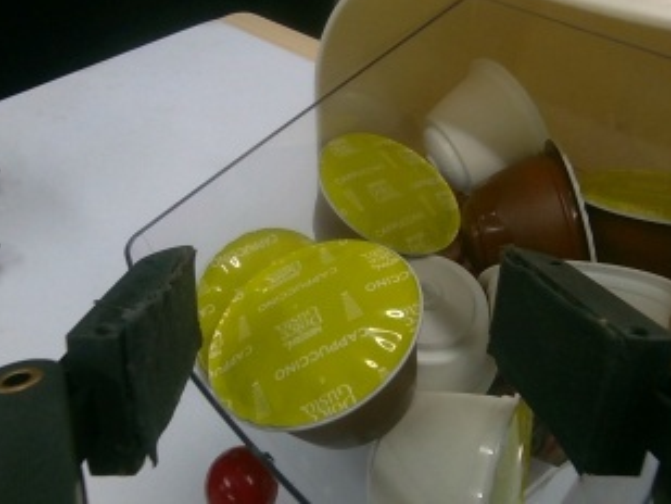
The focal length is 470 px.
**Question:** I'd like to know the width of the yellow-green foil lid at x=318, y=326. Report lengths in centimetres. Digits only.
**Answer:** 5

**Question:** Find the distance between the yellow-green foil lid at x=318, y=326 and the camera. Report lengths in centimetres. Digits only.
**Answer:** 11

